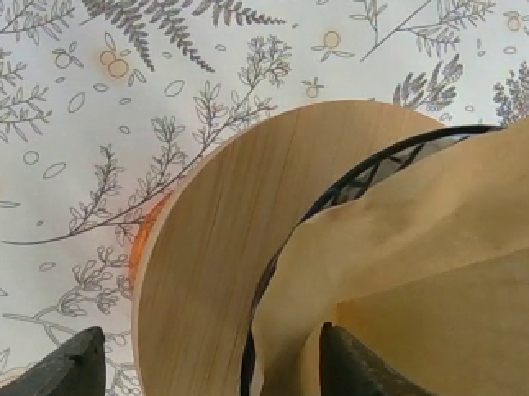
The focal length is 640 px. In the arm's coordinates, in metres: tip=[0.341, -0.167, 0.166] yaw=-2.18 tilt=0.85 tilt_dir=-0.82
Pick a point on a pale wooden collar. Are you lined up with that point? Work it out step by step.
Pale wooden collar: at (202, 293)
Where the gripper would land if lowered straight down: (198, 337)
Offset right in the image ≈ 0.001 m
Offset up in the image ≈ 0.012 m
Image right, in the arm's axes = (cos(yaw), sin(yaw)) = (cos(-2.18), sin(-2.18)) = (-0.572, -0.820)
Image up, in the arm's axes = (-sin(yaw), cos(yaw)) = (0.820, -0.572)
Move = offset right × image right + offset up × image up = 0.001 × (-0.572, -0.820) + 0.012 × (0.820, -0.572) = (0.009, -0.008) m
Goal = tip + move = (0.341, -0.167) + (0.009, -0.008) = (0.350, -0.175) m
Length of the move = √(0.009² + (-0.008)²) = 0.012 m
Lined up (within 0.02 m)? 0.012 < 0.02, so yes
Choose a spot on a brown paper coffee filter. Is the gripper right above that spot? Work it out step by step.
Brown paper coffee filter: at (505, 277)
Where the gripper would land if lowered straight down: (198, 337)
Offset right in the image ≈ 0.065 m
Offset up in the image ≈ 0.017 m
Image right, in the arm's axes = (cos(yaw), sin(yaw)) = (cos(-2.18), sin(-2.18)) = (-0.572, -0.820)
Image up, in the arm's axes = (-sin(yaw), cos(yaw)) = (0.820, -0.572)
Move = offset right × image right + offset up × image up = 0.065 × (-0.572, -0.820) + 0.017 × (0.820, -0.572) = (-0.023, -0.063) m
Goal = tip + move = (0.341, -0.167) + (-0.023, -0.063) = (0.318, -0.230) m
Length of the move = √((-0.023)² + (-0.063)²) = 0.067 m
Lined up (within 0.02 m)? 0.067 ≥ 0.02, so no
